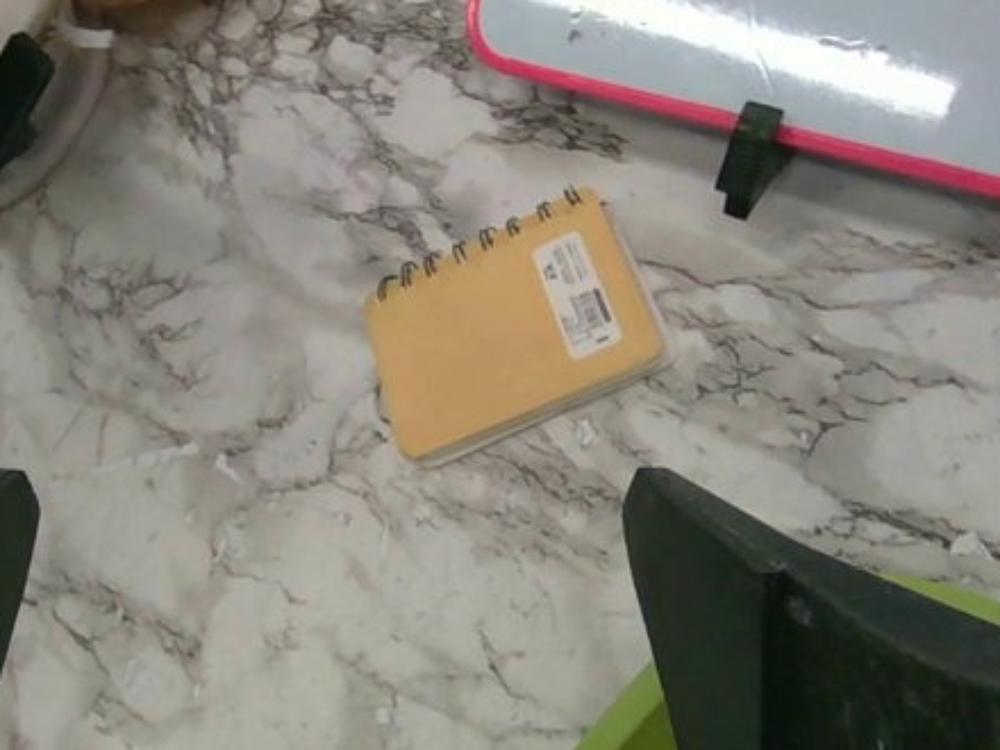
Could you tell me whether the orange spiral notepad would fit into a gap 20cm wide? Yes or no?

yes

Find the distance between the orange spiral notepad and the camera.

37.6cm

